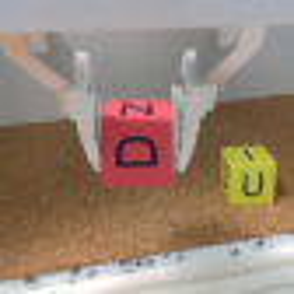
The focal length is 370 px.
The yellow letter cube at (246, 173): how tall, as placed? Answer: 36 mm.
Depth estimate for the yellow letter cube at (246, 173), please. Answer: 273 mm.
